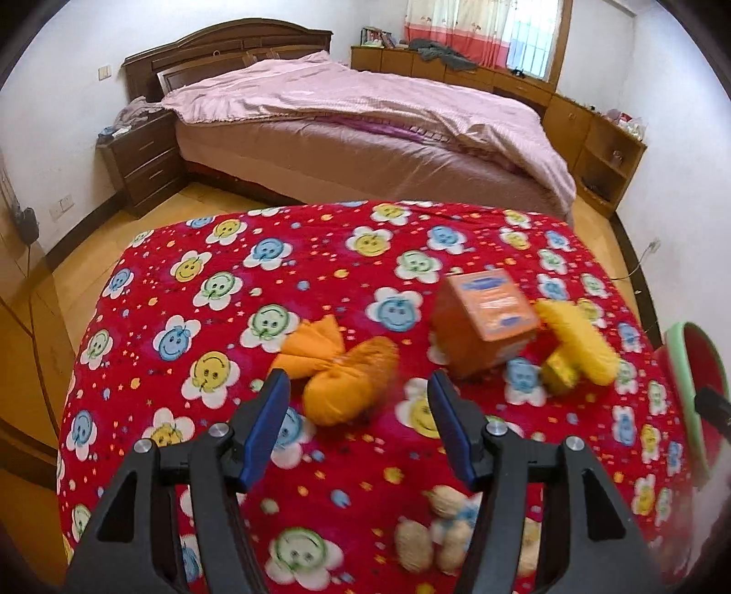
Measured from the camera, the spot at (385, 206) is 0.275 metres away.
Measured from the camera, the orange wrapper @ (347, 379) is 0.133 metres away.
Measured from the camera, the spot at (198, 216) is 1.175 metres away.
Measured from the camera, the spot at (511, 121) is 0.926 metres away.
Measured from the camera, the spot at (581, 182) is 1.810 metres away.
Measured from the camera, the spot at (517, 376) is 0.167 metres away.
